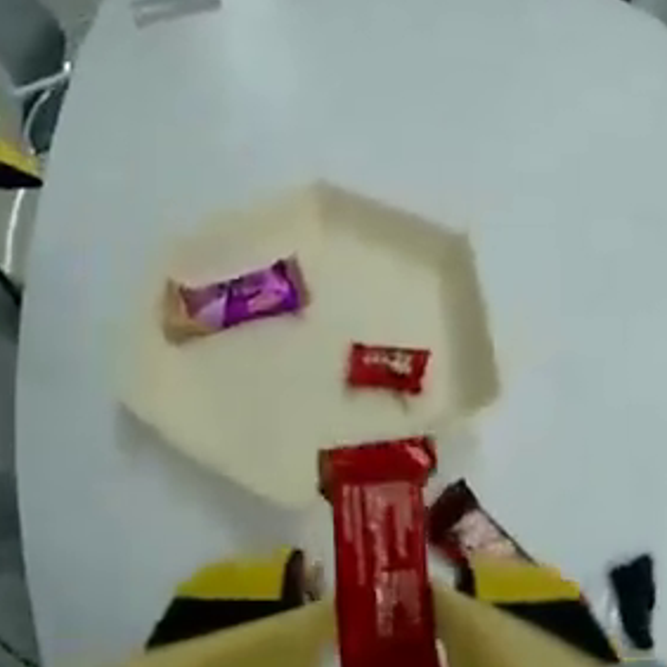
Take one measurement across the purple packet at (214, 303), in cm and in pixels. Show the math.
Real size ≈ 8.7 cm
Edge pixels: (163, 314), (304, 284)
Size in the image = √((304 − 163)² + (314 − 284)²) = 144 px
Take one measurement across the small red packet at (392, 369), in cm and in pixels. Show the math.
Real size ≈ 4.1 cm
Edge pixels: (348, 365), (423, 372)
Size in the image = √((423 − 348)² + (372 − 365)²) = 75 px
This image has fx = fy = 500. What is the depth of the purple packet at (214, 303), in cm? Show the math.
Depth = focal length × real size ÷ size in the image = 500 × 8.7 ÷ 144 = 30.2 cm
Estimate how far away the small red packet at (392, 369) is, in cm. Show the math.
Depth = focal length × real size ÷ size in the image = 500 × 4.1 ÷ 75 = 27.3 cm
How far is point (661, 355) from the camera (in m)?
0.301
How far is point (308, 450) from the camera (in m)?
0.249
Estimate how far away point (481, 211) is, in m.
0.372
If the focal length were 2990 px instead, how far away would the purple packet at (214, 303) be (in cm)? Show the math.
Depth = focal length × real size ÷ size in the image = 2990 × 8.7 ÷ 144 = 180.6 cm
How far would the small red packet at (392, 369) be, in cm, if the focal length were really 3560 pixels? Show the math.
Depth = focal length × real size ÷ size in the image = 3560 × 4.1 ÷ 75 = 194.6 cm
